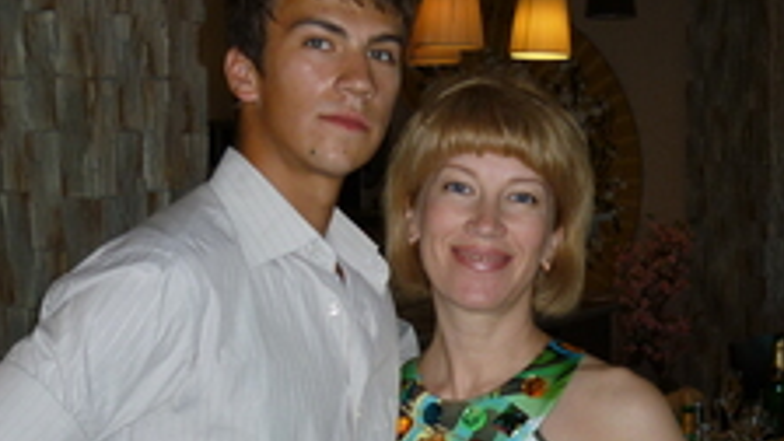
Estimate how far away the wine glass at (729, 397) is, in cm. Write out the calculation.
Edges: (737, 374), (723, 430)
Real span ≈ 17.3 cm
Span in the image = √((737 − 723)² + (430 − 374)²) = 58 px
Focal length ≈ 1500 px
Depth = focal length × real span / span in the image = 1500 × 17.3 / 58 = 447.4 cm
